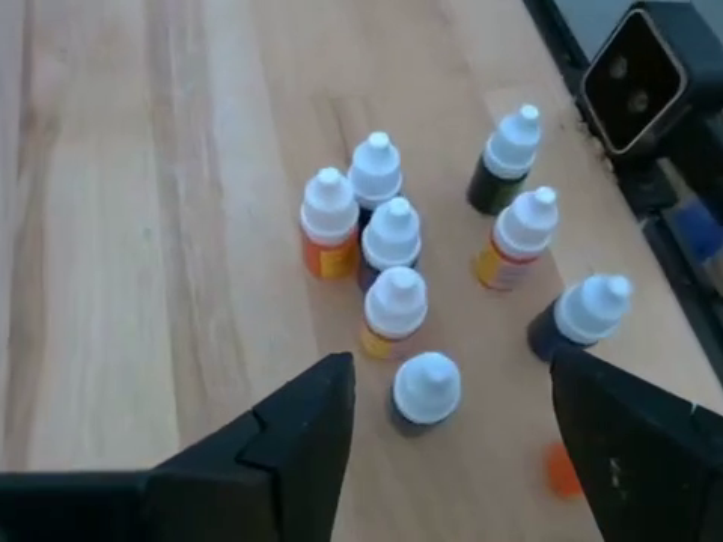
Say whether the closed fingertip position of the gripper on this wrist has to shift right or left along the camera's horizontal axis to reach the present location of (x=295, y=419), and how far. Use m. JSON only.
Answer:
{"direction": "left", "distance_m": 0.029}

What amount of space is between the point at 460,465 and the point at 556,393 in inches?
2.46

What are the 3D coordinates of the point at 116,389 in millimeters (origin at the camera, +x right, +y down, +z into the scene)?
(-75, 37, 157)

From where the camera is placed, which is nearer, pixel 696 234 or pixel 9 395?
pixel 9 395

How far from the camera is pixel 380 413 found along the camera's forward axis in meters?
0.157

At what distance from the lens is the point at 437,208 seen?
19.1cm

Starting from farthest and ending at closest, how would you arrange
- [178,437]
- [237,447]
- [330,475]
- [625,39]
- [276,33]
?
[276,33], [625,39], [178,437], [330,475], [237,447]

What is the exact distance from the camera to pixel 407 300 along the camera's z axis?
128 mm

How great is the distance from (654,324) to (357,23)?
18.8 cm

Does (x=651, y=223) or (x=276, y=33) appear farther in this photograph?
(x=276, y=33)

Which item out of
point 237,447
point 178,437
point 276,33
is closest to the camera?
point 237,447

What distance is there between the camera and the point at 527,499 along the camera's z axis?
0.484ft

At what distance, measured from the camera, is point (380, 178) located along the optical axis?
149 mm

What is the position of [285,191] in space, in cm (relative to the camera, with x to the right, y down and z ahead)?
(-2.9, -3.0, 19.1)

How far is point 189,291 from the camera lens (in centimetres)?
17.2

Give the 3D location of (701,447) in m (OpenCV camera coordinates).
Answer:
(0.044, 0.023, 0.059)

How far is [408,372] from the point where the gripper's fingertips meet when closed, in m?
0.019

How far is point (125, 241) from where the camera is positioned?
0.587ft

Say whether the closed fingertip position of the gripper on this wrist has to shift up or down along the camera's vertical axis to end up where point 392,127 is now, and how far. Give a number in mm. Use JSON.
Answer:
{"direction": "up", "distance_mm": 82}

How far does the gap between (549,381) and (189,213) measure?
14.3cm

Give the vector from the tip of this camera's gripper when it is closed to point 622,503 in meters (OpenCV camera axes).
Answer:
(0.022, 0.017, -0.033)

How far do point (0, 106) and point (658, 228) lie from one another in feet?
0.879

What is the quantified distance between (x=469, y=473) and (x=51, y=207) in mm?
171

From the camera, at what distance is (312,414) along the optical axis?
7.5 centimetres

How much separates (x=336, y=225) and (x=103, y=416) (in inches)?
3.59

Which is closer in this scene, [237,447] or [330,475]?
[237,447]

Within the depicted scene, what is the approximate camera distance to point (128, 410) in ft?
0.506
